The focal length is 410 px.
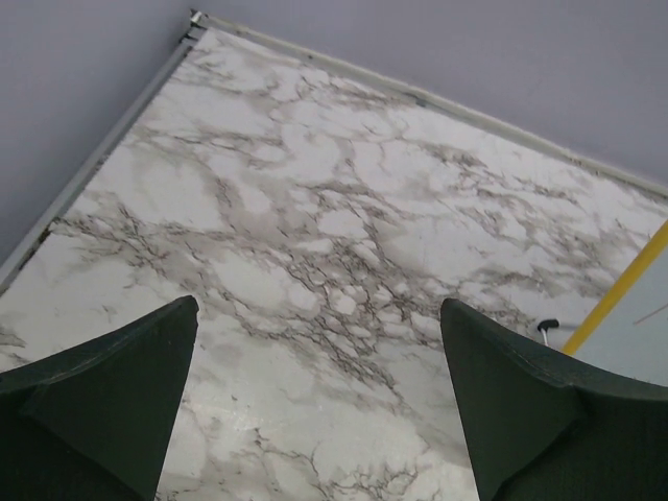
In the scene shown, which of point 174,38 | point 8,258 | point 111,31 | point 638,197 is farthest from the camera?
point 638,197

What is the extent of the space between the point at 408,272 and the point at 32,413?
41.2cm

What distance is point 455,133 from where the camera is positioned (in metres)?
0.595

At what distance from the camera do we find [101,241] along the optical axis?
39.5cm

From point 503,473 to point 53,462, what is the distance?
0.310 feet

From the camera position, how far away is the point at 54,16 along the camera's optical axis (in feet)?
1.207

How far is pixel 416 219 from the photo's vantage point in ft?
1.640

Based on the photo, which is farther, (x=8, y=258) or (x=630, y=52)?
(x=630, y=52)

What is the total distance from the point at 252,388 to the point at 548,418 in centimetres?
32.3

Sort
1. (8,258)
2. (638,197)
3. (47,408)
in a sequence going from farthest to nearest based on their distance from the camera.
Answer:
(638,197), (8,258), (47,408)

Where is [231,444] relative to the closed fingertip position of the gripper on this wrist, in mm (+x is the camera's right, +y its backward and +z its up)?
(-82, -190, -138)

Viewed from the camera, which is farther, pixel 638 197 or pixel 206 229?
pixel 638 197

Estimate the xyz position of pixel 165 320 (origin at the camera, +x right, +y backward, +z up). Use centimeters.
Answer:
(-5.1, -12.1, -2.0)

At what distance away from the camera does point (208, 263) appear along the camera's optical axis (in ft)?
1.345

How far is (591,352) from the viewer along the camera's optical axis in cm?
26.6

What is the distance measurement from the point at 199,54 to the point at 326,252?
0.337m

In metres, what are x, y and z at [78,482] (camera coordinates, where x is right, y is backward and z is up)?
(-0.052, -0.081, -0.046)

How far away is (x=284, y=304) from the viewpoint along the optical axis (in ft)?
1.340

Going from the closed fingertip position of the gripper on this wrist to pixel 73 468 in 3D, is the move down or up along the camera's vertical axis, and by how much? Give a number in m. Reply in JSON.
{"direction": "down", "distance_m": 0.023}

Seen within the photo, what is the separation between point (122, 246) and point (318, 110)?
0.305 meters

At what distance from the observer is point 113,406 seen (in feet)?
0.305

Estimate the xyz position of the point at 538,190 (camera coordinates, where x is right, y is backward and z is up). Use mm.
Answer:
(284, -576, 92)

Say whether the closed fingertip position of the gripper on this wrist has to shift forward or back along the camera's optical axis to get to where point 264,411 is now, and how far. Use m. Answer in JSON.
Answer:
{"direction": "forward", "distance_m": 0.207}

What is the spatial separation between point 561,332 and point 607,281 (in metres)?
0.121

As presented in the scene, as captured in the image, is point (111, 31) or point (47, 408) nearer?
point (47, 408)

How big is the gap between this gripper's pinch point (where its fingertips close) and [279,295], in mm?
268

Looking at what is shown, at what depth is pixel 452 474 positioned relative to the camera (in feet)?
1.204
